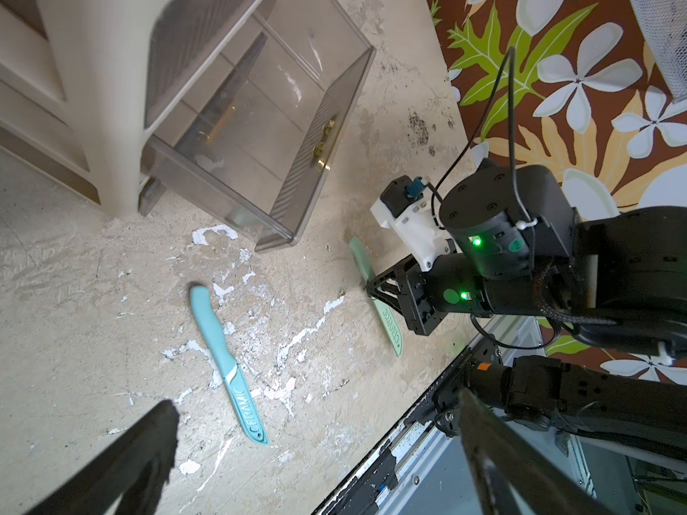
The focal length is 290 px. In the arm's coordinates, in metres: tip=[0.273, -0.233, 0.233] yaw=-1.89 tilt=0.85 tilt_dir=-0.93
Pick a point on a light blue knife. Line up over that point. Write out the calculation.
Light blue knife: at (209, 324)
Spot straight below the gripper: (196, 348)
Error right in the picture ≈ 0.009 m
Error up in the picture ≈ 0.021 m
Picture right, in the arm's axes = (cos(yaw), sin(yaw)) = (cos(-1.89), sin(-1.89)) = (-0.314, -0.949)
Picture up, in the arm's axes = (-sin(yaw), cos(yaw)) = (0.949, -0.314)
Move = error right * picture right + error up * picture up = 0.009 * (-0.314, -0.949) + 0.021 * (0.949, -0.314) = (0.017, -0.015) m
Goal = tip + move = (0.273, -0.233) + (0.017, -0.015) = (0.290, -0.248) m
Distance to move = sqrt(0.017^2 + (-0.015)^2) = 0.023 m
Lined up to begin with (within 0.02 m)? 0.023 >= 0.02, so no
